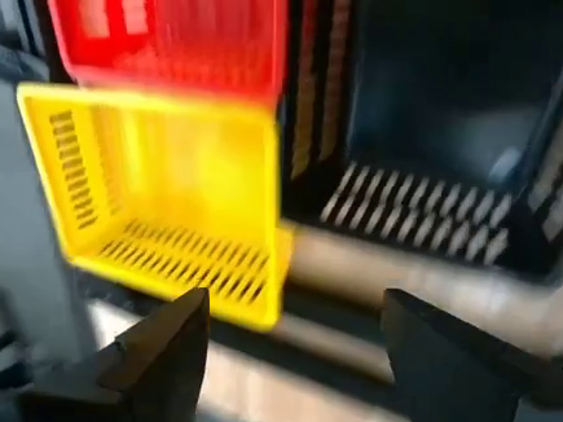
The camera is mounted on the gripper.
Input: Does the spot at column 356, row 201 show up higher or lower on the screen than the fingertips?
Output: higher
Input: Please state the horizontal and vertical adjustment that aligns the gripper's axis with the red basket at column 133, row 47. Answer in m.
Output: left by 0.085 m; up by 0.076 m
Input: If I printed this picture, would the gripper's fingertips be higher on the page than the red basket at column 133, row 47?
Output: no
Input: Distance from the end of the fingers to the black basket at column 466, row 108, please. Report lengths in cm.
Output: ~12.5 cm
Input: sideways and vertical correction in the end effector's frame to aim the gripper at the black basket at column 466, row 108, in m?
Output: right by 0.075 m; up by 0.046 m
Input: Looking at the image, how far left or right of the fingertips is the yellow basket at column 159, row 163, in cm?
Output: left by 8.1 cm
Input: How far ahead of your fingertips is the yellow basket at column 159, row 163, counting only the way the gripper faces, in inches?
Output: ~7.3 in
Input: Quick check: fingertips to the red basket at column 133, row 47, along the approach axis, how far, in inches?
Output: ~6.4 in
